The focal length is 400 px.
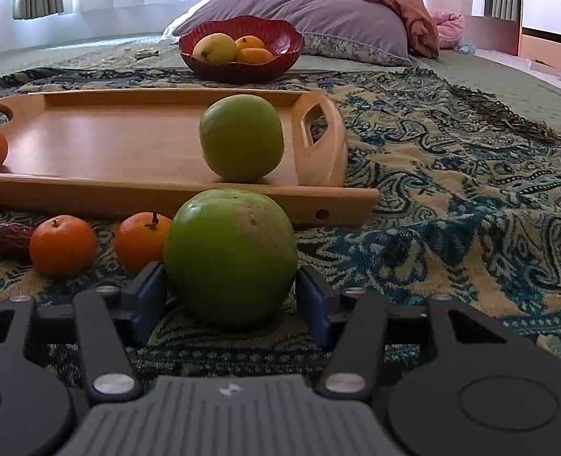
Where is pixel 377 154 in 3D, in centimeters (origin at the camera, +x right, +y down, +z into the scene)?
(8.3, -6.0, 32.5)

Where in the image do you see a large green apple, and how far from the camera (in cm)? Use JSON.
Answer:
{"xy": [230, 255], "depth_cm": 12.8}

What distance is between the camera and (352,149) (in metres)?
0.337

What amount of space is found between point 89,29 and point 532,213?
201.8 cm

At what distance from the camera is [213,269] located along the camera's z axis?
5.05 inches

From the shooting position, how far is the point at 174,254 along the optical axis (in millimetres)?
134

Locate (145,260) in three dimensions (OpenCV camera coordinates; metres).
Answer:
(-0.064, 0.017, 0.182)

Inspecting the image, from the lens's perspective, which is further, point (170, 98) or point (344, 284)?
point (170, 98)

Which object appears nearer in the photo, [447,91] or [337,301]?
[337,301]

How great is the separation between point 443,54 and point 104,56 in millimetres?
1049

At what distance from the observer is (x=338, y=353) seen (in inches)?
2.85

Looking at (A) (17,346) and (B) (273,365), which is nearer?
(A) (17,346)

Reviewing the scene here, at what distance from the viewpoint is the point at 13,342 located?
0.063 metres

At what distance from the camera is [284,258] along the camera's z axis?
13.6 centimetres

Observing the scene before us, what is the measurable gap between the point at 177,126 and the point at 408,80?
500 mm

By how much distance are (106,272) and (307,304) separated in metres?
0.115

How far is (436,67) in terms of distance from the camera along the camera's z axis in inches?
34.59

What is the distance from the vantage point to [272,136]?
23.9cm
